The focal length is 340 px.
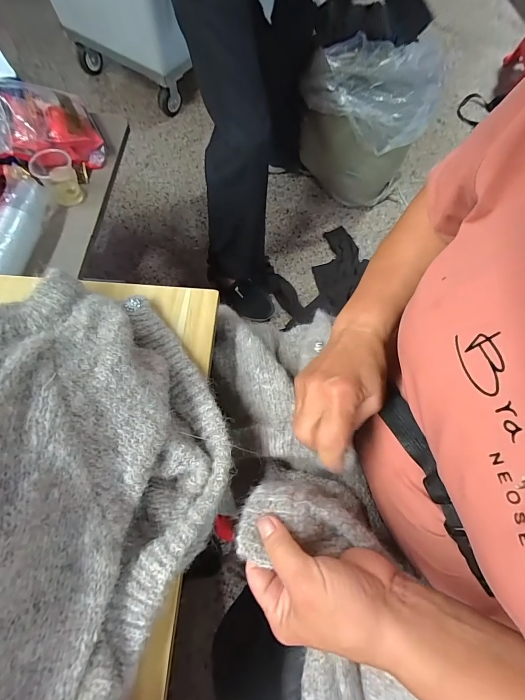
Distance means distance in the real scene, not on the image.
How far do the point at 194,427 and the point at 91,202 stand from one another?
0.551 metres

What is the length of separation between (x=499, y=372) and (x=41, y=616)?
0.308m

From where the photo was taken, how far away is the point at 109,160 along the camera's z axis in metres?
0.678

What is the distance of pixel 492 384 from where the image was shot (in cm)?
18.1

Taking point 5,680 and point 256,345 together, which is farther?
point 256,345

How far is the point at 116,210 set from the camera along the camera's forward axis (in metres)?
1.268

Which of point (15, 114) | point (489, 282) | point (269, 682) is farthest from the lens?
point (15, 114)

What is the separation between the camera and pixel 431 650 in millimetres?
185

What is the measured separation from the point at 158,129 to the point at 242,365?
148.5cm

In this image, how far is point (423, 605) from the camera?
202mm

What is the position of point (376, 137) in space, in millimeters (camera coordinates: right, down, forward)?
(342, -637, 1016)

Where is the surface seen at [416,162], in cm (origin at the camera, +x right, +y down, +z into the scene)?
(65.6, -79.6, 143.8)

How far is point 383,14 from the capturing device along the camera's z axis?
103.6 centimetres

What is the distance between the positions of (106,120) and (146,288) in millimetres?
561

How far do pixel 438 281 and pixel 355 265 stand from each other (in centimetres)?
104.7

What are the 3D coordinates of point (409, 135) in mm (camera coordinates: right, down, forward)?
(467, -681, 1072)

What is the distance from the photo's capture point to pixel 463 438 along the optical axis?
19.5cm

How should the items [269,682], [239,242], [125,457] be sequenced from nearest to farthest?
[125,457]
[269,682]
[239,242]

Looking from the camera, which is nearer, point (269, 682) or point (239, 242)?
point (269, 682)

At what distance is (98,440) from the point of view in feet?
0.806

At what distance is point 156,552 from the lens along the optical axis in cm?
24.8

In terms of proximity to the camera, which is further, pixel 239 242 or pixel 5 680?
pixel 239 242

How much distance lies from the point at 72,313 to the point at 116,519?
0.170 metres
